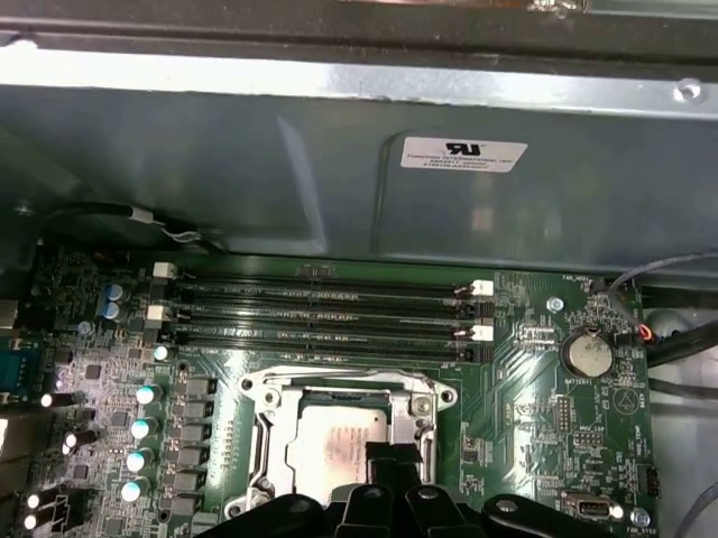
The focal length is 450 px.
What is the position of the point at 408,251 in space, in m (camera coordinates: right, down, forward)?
(0.023, -0.011, 0.209)

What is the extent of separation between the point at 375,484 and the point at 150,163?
11.3cm

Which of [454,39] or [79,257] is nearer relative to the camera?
[454,39]

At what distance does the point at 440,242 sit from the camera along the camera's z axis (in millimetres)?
194

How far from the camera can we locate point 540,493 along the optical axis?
19.9cm

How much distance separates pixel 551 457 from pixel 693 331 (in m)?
0.10

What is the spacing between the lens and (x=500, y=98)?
0.247 ft

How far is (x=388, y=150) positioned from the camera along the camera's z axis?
0.380 feet

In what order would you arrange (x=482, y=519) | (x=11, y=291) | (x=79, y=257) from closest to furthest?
(x=482, y=519), (x=11, y=291), (x=79, y=257)

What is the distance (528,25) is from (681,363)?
0.732 feet

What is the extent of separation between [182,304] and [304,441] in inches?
3.39

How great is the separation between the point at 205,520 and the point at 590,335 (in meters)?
0.20

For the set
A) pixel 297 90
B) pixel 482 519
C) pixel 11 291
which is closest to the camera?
pixel 297 90

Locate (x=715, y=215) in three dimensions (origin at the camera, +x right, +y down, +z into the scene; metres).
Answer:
(0.114, -0.019, 0.140)

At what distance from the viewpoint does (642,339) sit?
7.76 inches

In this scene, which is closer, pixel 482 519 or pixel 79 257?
pixel 482 519

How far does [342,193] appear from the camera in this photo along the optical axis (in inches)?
5.77

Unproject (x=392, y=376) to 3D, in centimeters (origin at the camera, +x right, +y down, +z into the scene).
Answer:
(1.5, 4.7, 20.8)

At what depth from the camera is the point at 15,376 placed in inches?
7.97

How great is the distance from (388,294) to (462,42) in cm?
14.9

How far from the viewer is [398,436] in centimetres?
19.7

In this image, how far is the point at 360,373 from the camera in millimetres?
208

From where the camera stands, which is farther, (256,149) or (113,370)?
(113,370)
